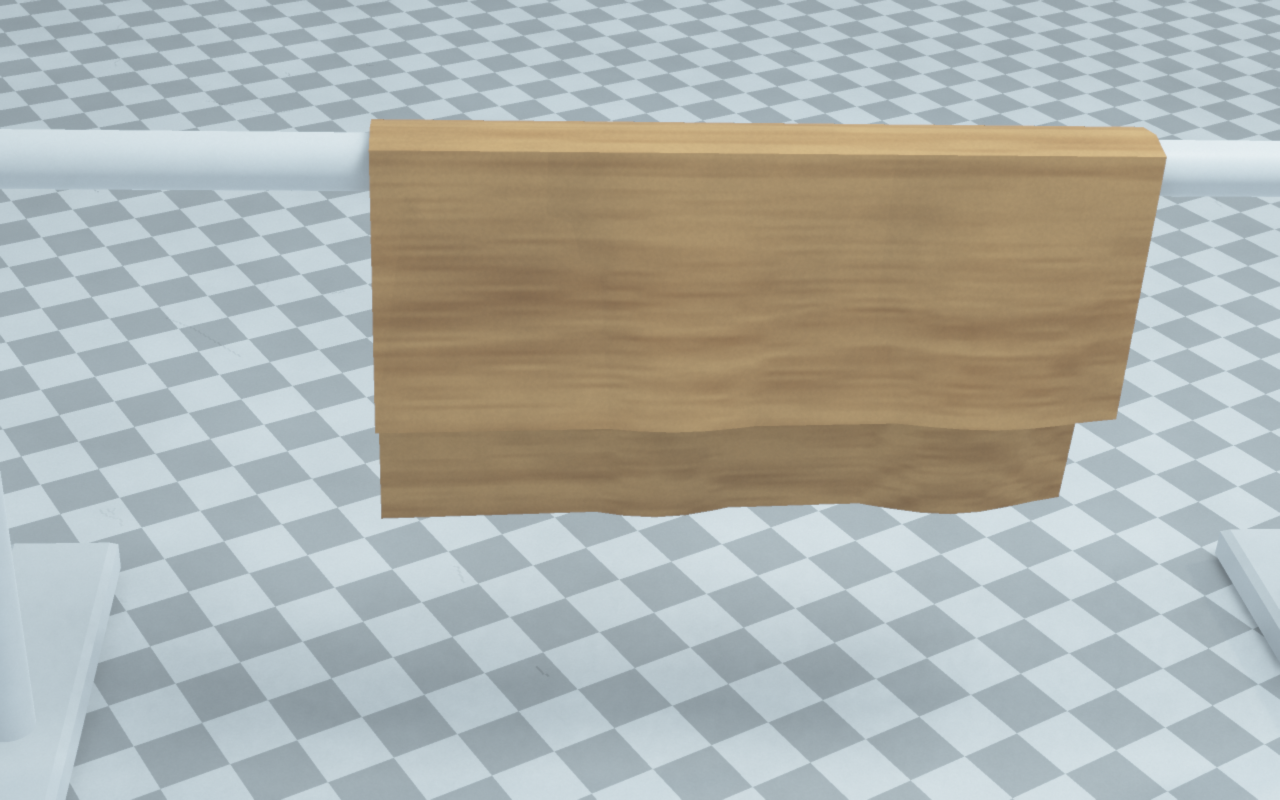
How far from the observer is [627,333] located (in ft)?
1.390

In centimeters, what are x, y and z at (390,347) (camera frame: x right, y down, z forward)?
(-5.4, -1.1, 41.9)

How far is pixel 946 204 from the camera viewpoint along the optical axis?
0.417 metres

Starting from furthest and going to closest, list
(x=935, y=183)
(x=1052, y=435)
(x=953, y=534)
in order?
(x=953, y=534) > (x=1052, y=435) > (x=935, y=183)

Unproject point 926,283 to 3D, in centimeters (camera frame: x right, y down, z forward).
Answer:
(6.3, -2.6, 42.6)

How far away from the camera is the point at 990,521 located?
598mm

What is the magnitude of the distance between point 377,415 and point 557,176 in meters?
0.068

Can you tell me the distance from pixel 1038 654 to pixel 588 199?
0.213 m

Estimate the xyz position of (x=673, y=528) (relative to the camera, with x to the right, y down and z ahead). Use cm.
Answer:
(1.0, 3.9, 58.6)

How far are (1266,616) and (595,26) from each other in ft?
1.705

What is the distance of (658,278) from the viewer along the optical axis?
1.371 feet

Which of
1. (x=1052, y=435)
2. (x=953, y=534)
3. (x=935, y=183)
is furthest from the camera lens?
(x=953, y=534)

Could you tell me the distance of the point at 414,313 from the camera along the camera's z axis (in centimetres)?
41.7

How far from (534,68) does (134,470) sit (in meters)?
0.371

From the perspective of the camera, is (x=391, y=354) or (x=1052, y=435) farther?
(x=1052, y=435)

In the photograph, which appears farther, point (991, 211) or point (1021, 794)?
point (1021, 794)

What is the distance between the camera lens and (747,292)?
1.385 ft

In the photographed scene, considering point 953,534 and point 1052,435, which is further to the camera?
point 953,534

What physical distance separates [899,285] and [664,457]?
0.247 ft

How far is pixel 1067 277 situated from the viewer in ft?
1.401

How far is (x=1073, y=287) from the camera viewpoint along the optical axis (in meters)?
0.429

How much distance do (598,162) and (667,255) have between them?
2.6 cm

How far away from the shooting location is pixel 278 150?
402mm
